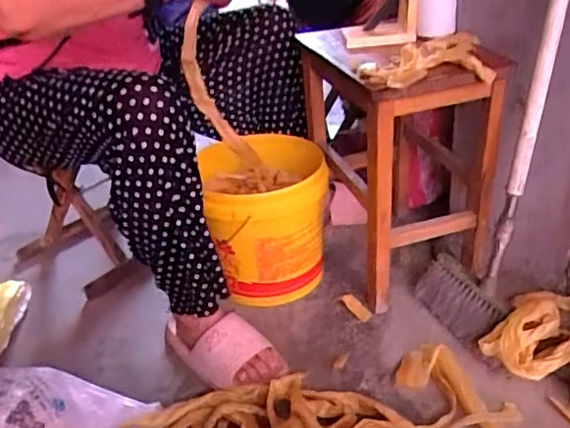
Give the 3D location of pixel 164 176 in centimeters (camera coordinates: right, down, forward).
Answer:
(-15.8, -4.9, 76.8)

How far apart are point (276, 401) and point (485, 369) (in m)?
0.327

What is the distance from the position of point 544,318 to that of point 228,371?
1.634 feet

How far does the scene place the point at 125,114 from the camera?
0.734 m

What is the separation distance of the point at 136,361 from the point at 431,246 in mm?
586

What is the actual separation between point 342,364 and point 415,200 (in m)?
0.558

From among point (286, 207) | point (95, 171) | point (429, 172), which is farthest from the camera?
point (429, 172)

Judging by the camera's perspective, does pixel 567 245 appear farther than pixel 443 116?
No

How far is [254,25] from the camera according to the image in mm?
1032

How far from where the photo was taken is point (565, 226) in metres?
1.017

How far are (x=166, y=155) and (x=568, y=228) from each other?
0.707 m

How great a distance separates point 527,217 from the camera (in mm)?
1064

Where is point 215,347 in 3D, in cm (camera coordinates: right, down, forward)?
(-10.8, 20.7, 91.1)

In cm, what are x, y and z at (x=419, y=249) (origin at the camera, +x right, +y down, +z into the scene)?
(26.9, 7.2, 115.6)

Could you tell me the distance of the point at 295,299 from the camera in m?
1.078

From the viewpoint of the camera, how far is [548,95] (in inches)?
34.85

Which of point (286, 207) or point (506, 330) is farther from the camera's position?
point (286, 207)

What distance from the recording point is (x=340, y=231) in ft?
4.062

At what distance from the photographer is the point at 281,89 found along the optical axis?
1154mm

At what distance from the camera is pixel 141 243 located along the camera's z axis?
33.56 inches

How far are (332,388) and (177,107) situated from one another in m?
0.478

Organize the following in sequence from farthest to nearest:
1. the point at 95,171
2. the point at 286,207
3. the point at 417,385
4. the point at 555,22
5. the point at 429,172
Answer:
the point at 429,172 → the point at 95,171 → the point at 286,207 → the point at 417,385 → the point at 555,22

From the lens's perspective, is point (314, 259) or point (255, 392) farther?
point (314, 259)
